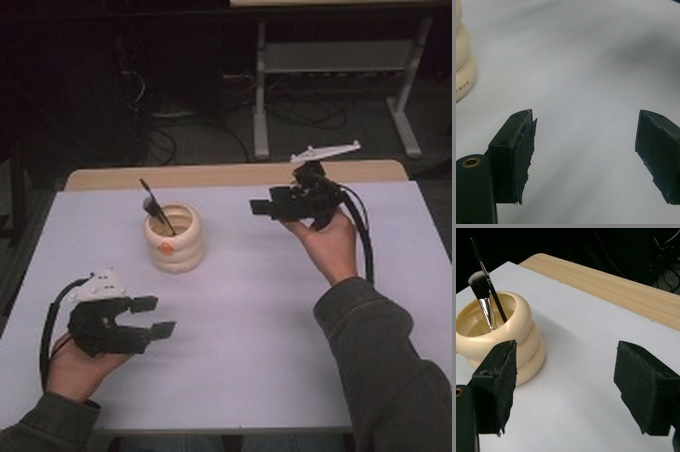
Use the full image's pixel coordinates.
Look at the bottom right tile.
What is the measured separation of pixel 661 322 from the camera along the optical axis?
1.120 feet

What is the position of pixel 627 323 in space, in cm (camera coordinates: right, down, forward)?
(8.9, -2.5, 32.0)

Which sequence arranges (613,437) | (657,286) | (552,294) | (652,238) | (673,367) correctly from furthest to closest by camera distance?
(657,286), (652,238), (552,294), (673,367), (613,437)

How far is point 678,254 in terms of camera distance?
4.980 ft

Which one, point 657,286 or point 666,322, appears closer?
point 666,322

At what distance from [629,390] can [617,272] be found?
1.470 metres

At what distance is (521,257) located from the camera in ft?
3.645

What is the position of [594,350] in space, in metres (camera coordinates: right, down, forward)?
(0.037, 0.015, 0.295)

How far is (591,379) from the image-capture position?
10.42 inches

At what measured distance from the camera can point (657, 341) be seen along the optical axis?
29.0 cm

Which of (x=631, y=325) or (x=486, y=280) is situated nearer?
(x=486, y=280)

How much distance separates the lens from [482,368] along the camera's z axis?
72 millimetres

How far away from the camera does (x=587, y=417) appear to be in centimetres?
23.4

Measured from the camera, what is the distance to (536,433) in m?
0.230

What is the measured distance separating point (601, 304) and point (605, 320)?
0.041m

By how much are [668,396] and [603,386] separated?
18.8 cm

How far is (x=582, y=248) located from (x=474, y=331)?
4.298ft
